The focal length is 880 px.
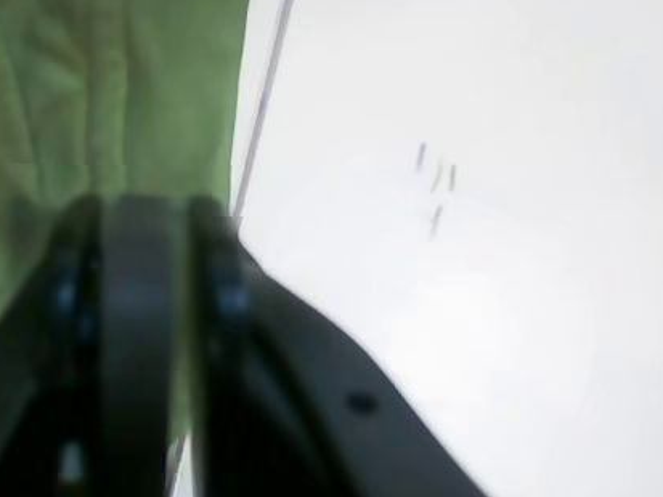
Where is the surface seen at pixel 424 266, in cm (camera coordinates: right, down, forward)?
(1.6, 0.4, 17.0)

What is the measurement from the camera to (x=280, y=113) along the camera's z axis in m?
0.157

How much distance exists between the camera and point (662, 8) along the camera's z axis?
0.165 meters

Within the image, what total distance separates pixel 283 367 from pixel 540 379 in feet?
0.343

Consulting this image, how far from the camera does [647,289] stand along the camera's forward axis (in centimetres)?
17.9

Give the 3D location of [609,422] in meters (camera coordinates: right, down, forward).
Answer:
(0.053, 0.035, 0.185)

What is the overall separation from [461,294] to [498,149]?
0.089 feet

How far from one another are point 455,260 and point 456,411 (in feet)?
0.101

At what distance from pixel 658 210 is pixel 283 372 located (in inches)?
4.34

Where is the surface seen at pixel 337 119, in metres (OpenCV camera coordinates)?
(0.000, -0.022, 0.159)

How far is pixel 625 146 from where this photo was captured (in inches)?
6.71

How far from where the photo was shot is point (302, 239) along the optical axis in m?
0.164

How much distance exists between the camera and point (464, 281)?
17.2 centimetres

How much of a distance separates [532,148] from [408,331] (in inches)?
1.54

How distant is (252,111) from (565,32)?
0.178 ft

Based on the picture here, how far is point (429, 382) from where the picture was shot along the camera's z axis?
0.176 m

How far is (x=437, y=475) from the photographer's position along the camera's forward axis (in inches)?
2.93

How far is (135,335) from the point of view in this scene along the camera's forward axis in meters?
0.086
